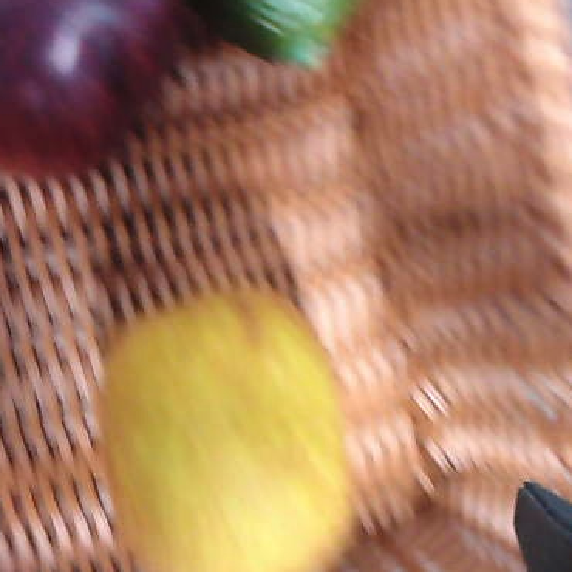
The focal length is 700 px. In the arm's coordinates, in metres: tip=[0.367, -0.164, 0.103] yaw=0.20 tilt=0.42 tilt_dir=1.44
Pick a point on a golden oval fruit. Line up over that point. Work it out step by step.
Golden oval fruit: at (224, 447)
Going straight down, the gripper lands at: (248, 484)
Error right in the picture ~ -0.005 m
Error up in the picture ~ 0.008 m
Picture right, in the arm's axes = (cos(yaw), sin(yaw)) = (cos(0.20), sin(0.20)) = (0.980, 0.199)
Picture up, in the arm's axes = (-sin(yaw), cos(yaw)) = (-0.199, 0.980)
Move = error right * picture right + error up * picture up = -0.005 * (0.980, 0.199) + 0.008 * (-0.199, 0.980) = (-0.006, 0.007) m
Target = tip + move = (0.367, -0.164) + (-0.006, 0.007) = (0.361, -0.157) m
Length of the move = sqrt((-0.006)**2 + 0.007**2) = 0.009 m
Lined up already (within 0.02 m)? 0.009 < 0.02, so yes
